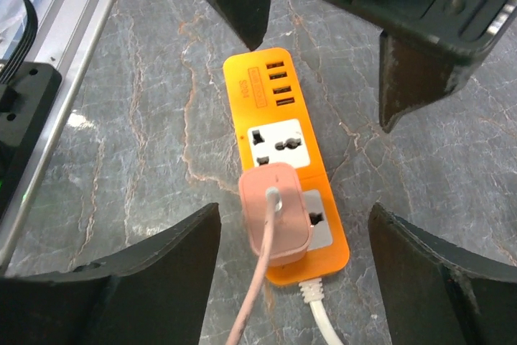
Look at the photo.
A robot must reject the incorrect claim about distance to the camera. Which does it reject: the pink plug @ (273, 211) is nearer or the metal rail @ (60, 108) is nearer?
The metal rail is nearer.
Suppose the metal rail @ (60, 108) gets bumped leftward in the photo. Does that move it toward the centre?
No.
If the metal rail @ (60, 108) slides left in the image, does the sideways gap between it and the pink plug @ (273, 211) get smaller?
No.
